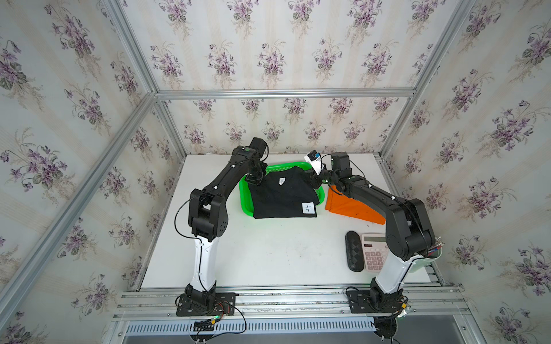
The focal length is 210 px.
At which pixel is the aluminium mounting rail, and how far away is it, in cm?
(450, 300), 76.8 cm
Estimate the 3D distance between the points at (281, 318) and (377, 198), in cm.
52.8
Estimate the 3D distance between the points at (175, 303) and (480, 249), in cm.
106.6
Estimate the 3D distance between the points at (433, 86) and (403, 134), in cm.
26.5
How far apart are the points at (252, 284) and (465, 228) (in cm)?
81.4
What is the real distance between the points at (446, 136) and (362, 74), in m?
0.428
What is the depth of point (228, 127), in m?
1.144
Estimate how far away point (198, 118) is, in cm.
109.5
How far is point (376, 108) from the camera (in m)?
1.057
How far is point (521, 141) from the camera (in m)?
0.596
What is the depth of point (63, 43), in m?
0.569
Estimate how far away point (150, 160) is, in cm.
96.3
